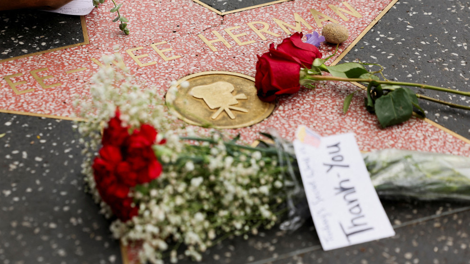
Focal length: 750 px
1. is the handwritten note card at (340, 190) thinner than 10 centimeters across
yes
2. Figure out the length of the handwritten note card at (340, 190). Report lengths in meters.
0.153 meters
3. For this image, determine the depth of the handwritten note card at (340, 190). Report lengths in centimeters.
88.2 centimeters
